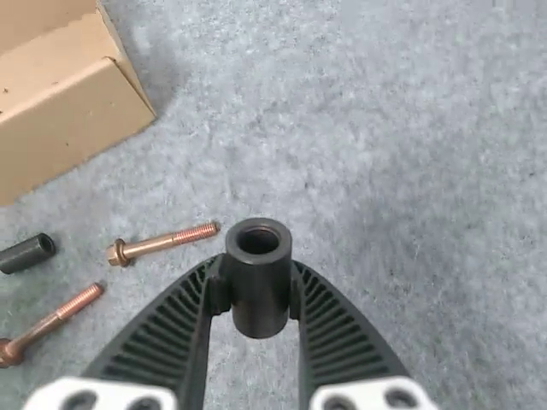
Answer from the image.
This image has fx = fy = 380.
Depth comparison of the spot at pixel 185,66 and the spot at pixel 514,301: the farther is the spot at pixel 185,66.
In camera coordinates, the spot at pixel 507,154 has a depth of 259 mm.
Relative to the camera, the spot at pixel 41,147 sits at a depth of 288 mm.
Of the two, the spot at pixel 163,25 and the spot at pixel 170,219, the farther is the spot at pixel 163,25.
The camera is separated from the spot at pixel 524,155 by 256 mm.
